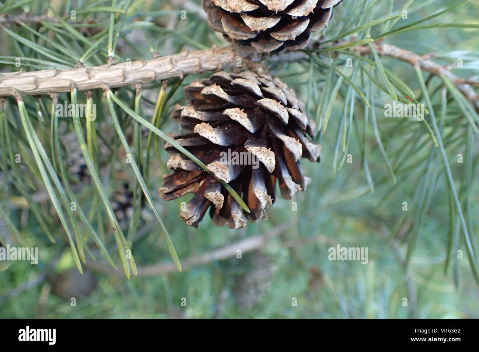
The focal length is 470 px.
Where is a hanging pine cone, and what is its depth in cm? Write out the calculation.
Location: (243, 137)
Opposite edges: (186, 224), (282, 83)
Apparent span = sqrt((282 - 186)^2 + (224 - 83)^2) = 171 px
Physical span ≈ 4.8 cm
Depth = focal length * physical span / apparent span = 470 * 4.8 / 171 = 13.2 cm
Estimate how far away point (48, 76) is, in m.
0.14
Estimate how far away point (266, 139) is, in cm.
13.4
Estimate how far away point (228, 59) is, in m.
0.14
